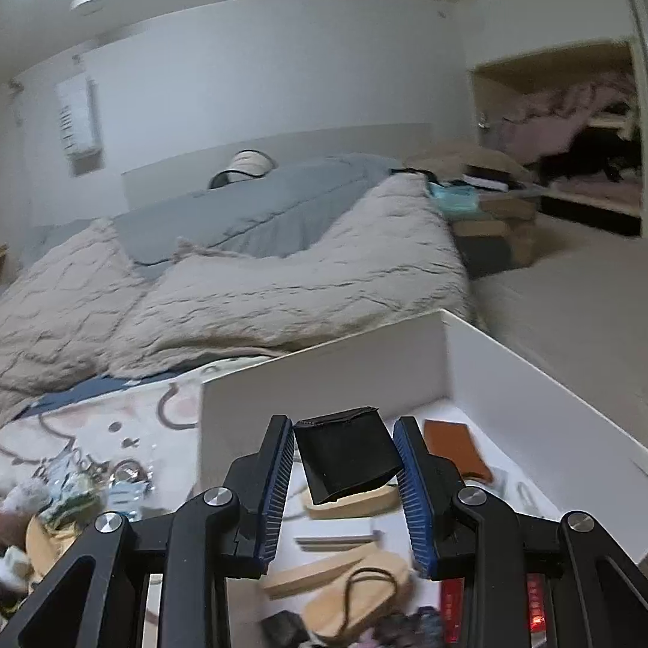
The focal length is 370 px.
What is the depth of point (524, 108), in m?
1.052
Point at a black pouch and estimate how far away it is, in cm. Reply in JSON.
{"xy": [348, 454], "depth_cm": 10.2}
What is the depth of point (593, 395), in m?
0.389
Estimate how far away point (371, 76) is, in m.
1.130
